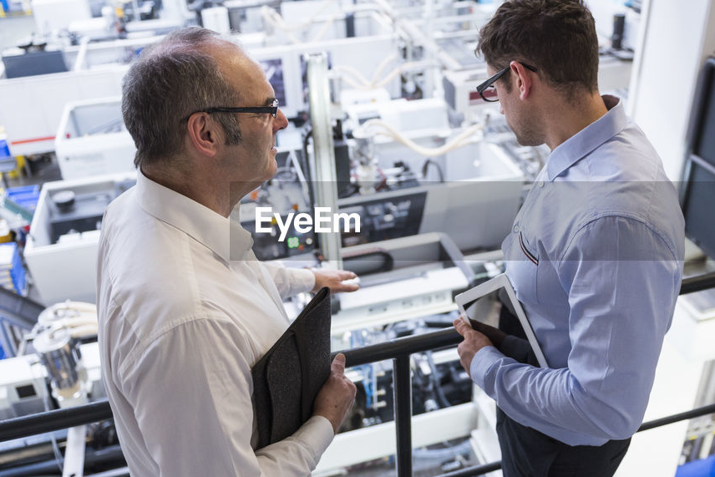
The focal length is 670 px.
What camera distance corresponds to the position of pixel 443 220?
15.2 ft

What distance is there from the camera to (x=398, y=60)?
7368 mm

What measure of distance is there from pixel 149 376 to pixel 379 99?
4.96 metres

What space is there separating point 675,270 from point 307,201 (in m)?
3.18

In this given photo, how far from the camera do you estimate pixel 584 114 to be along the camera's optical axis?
3.96 feet

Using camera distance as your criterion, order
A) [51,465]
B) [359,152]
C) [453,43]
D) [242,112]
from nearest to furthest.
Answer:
[242,112] → [51,465] → [359,152] → [453,43]

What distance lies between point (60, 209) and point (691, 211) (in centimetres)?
484

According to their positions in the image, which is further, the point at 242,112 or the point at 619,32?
the point at 619,32

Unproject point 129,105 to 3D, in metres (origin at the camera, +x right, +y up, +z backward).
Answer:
(-0.34, 0.20, -1.02)

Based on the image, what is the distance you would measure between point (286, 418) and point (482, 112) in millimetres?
4653

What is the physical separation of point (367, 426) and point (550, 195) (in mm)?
2701

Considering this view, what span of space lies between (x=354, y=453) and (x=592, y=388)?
2.63 metres

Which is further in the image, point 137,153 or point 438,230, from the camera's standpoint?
point 438,230

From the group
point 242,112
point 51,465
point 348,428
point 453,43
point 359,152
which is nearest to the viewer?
point 242,112

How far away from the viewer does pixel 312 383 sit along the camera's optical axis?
120 centimetres

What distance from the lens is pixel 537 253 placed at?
3.89 ft

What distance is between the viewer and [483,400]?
11.7 ft

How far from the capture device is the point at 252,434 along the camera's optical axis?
107 cm

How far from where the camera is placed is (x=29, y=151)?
810 cm

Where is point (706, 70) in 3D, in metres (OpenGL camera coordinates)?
(1.68, 0.81, -3.10)

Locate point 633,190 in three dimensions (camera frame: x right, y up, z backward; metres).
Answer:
(0.44, 0.08, -1.05)

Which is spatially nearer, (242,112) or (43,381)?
(242,112)

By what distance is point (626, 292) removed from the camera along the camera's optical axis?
1016mm
